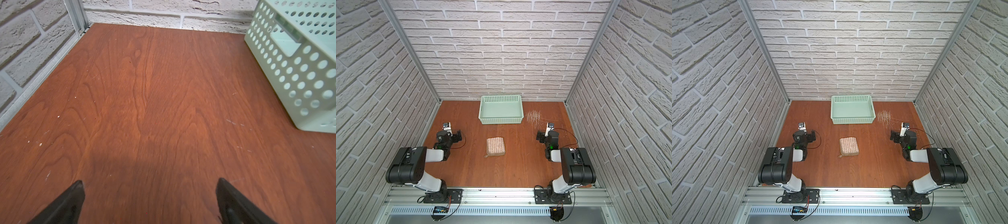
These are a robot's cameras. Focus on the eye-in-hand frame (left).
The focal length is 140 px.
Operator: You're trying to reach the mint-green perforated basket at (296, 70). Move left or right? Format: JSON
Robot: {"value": "right"}
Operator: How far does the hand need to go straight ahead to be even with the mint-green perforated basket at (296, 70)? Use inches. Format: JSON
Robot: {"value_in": 5}
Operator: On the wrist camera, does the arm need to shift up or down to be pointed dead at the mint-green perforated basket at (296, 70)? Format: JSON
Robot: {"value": "up"}
